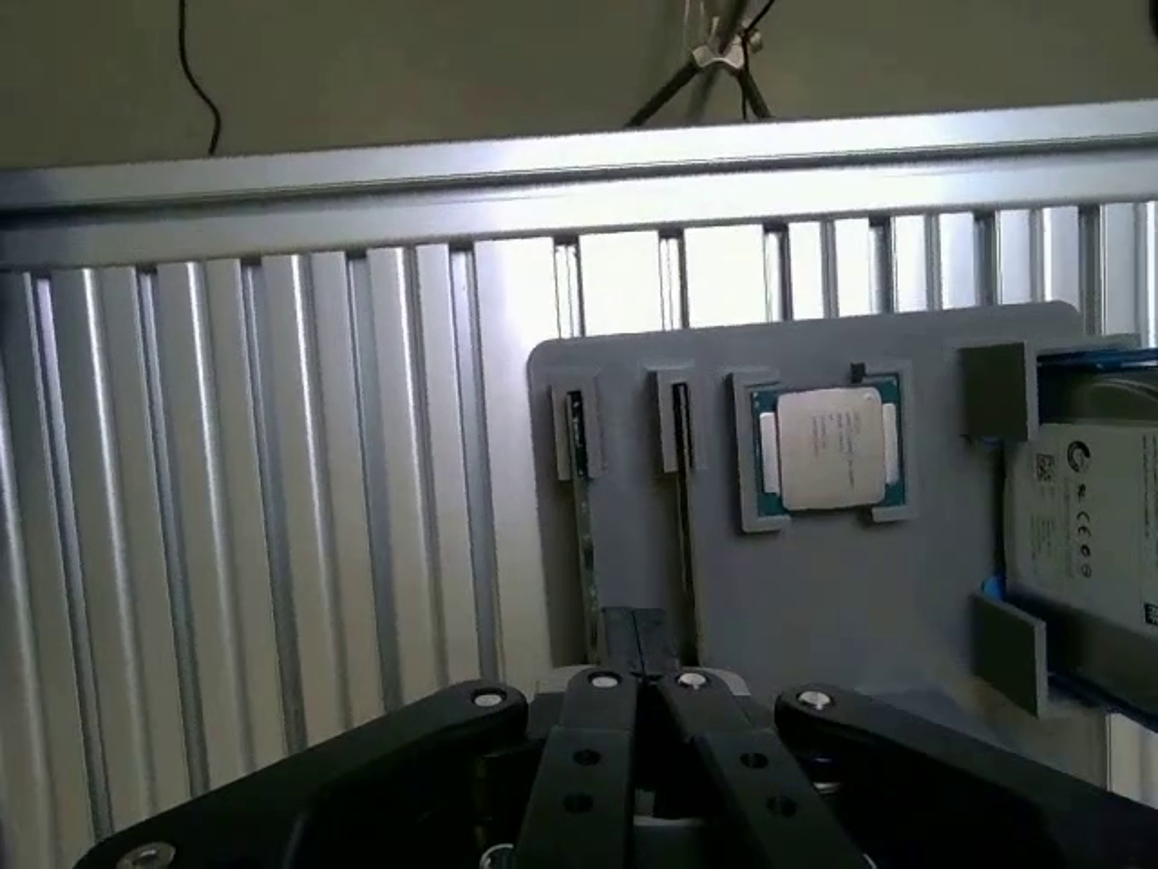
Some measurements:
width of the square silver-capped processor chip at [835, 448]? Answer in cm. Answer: Something like 4 centimeters.
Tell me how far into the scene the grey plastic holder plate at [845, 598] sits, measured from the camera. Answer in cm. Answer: 27 centimeters or so.
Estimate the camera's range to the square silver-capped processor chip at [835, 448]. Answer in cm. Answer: Estimated at 25 centimeters.
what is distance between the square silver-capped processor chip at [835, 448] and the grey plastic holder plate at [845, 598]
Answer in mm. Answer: About 61 millimeters apart.
